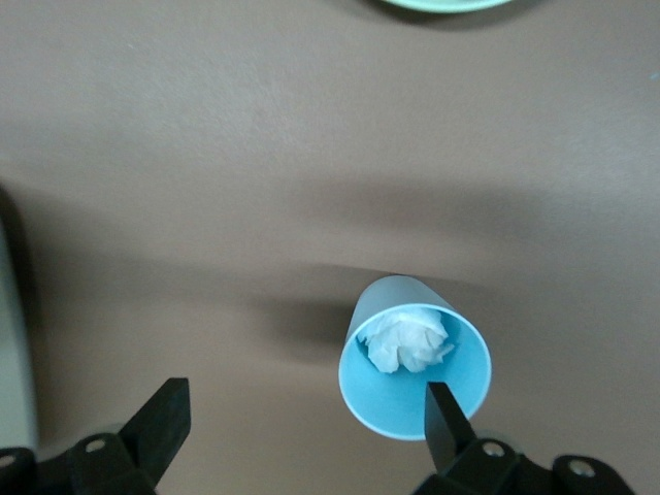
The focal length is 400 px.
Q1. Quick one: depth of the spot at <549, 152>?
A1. 253mm.

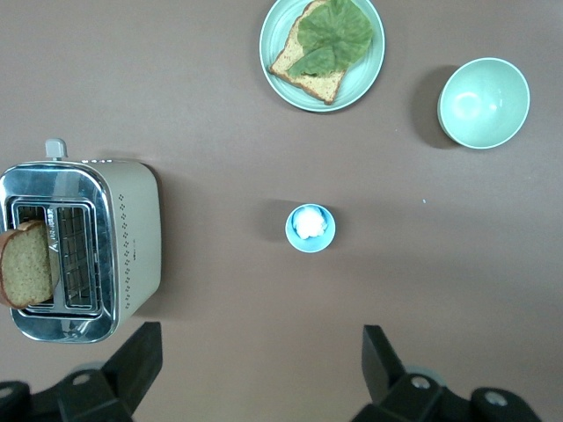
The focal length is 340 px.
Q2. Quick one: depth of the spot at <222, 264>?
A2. 628mm.

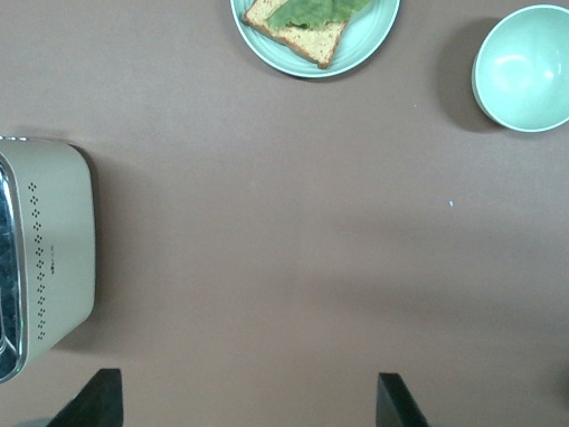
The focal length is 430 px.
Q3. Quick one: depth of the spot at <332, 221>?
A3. 571mm.

